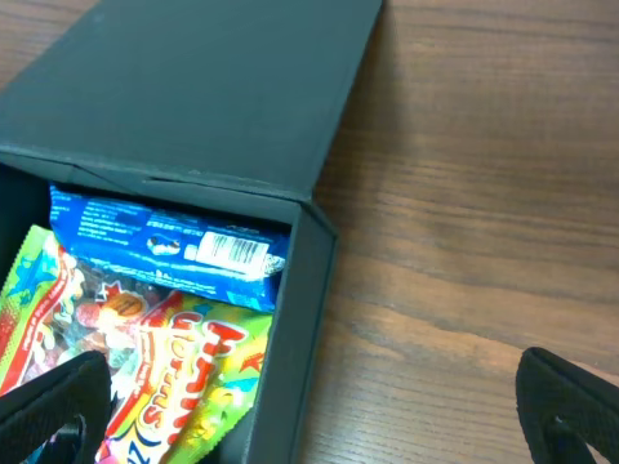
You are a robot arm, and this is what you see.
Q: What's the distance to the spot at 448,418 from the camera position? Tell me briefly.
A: Around 21.9 centimetres.
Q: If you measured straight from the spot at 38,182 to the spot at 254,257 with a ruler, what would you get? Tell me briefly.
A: I get 17.3 centimetres.
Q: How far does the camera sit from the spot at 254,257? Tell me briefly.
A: About 20.6 centimetres.
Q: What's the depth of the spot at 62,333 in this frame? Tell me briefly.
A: Roughly 24.2 centimetres.
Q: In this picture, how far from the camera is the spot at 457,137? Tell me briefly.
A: Around 24.3 centimetres.
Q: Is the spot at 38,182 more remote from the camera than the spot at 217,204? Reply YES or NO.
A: YES
